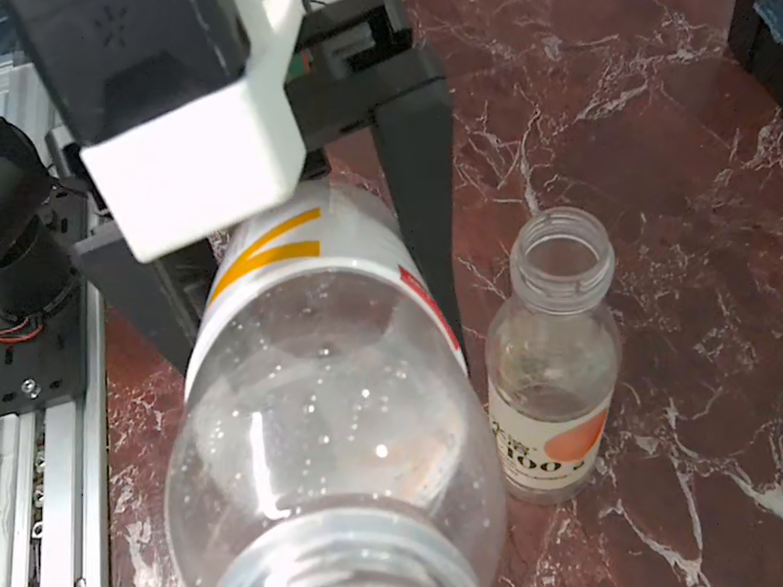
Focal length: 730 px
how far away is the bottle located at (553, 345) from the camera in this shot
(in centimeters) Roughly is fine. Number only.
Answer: 32
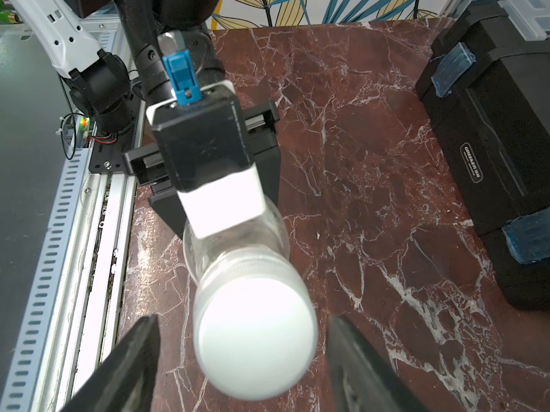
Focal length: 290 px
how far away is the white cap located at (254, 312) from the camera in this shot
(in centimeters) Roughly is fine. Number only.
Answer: 8
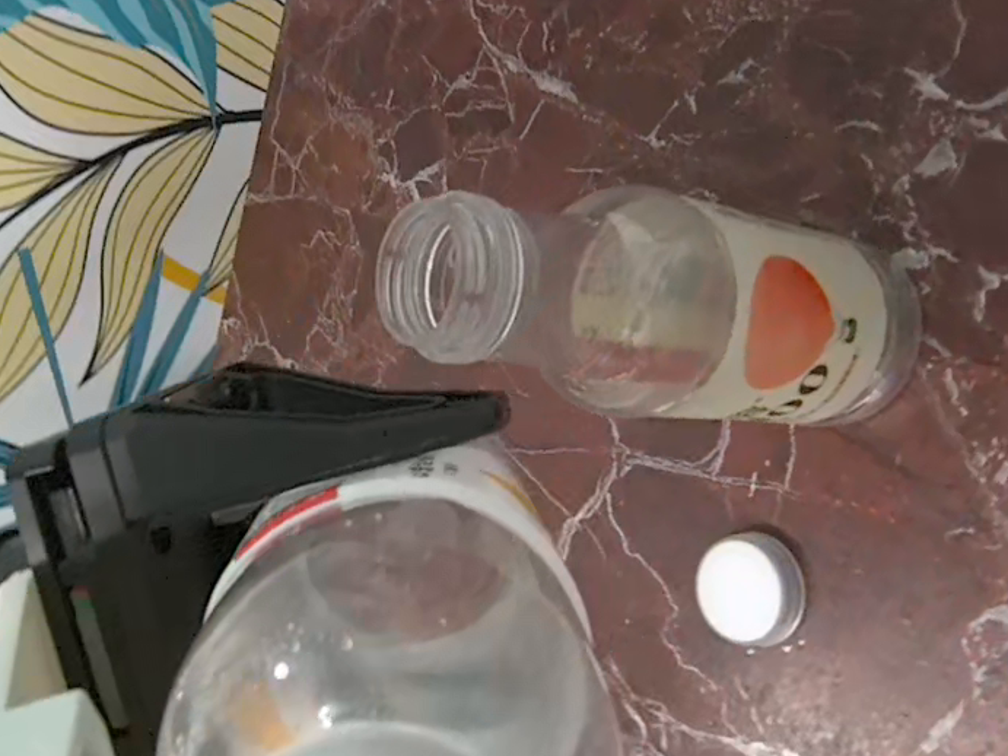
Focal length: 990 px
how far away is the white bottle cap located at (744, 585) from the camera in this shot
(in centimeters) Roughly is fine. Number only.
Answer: 38
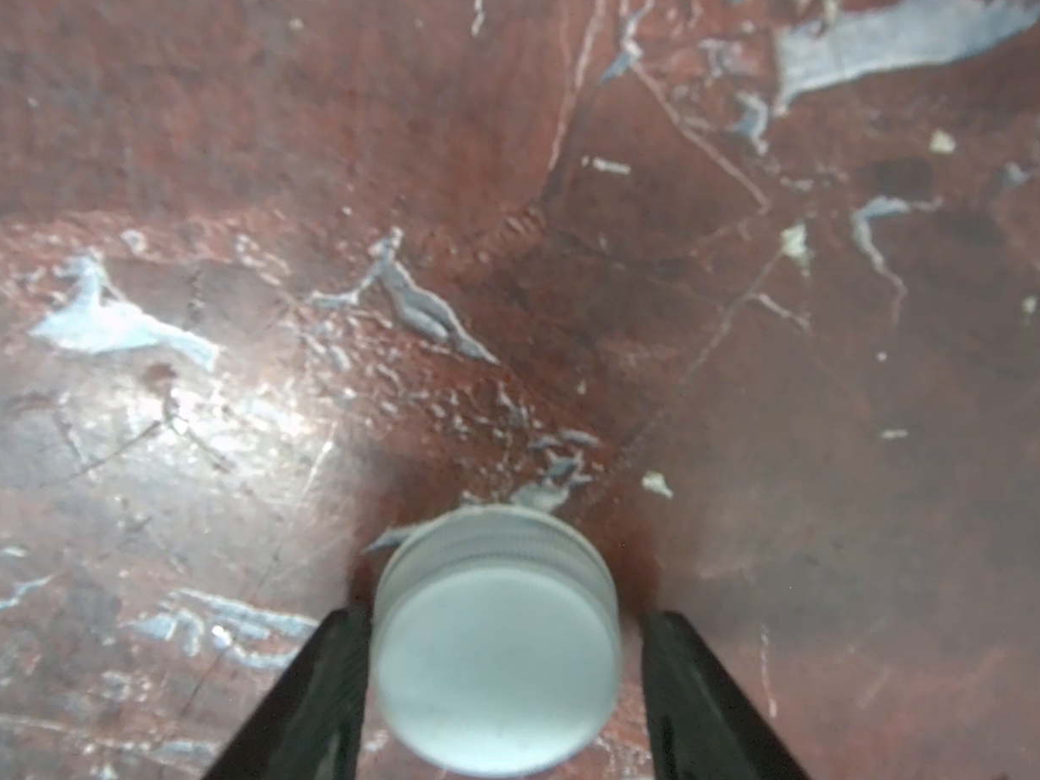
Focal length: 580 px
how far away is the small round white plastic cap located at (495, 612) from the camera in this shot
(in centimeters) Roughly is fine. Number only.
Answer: 9
